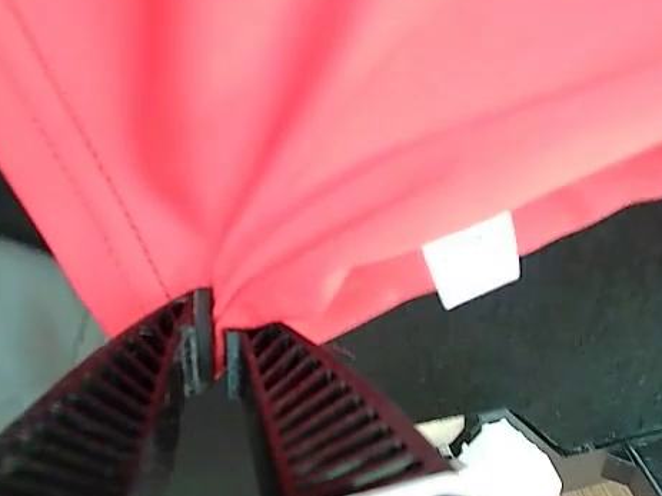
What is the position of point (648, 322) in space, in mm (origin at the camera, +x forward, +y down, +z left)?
(228, 25, -107)

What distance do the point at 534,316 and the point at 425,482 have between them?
14.8cm

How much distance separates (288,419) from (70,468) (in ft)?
0.101

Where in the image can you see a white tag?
[472, 258]

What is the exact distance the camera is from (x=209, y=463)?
23.7 centimetres

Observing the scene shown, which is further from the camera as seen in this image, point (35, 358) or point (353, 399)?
point (35, 358)

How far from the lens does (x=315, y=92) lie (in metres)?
0.132

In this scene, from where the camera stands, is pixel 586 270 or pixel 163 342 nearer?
pixel 163 342

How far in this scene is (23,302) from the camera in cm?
18.2

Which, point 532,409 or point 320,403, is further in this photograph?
point 532,409

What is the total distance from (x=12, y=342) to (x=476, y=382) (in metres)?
0.156

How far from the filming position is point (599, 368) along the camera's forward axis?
0.783 ft

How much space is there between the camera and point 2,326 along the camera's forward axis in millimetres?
184

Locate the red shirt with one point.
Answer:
(372, 90)

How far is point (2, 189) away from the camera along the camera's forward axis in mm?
165

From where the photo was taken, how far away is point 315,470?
0.087m

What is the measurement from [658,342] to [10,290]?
0.212m

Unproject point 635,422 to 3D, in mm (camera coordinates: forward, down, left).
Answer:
(260, 66, -116)

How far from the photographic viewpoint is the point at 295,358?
114 millimetres
